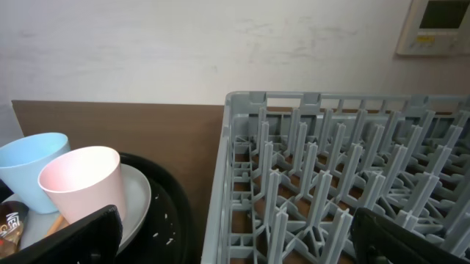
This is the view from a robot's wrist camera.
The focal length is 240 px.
Which of the two, the pink cup @ (81, 178) or the small light-blue cup @ (26, 154), is closer to the gripper's fingertips right now?
the pink cup
Compared to the pale plate @ (137, 191), does the small light-blue cup @ (26, 154) lie to the left or the right in this wrist-camera image?
left
Does a forward move of 8 cm leave the gripper's fingertips short of the pale plate @ (137, 191)?
yep
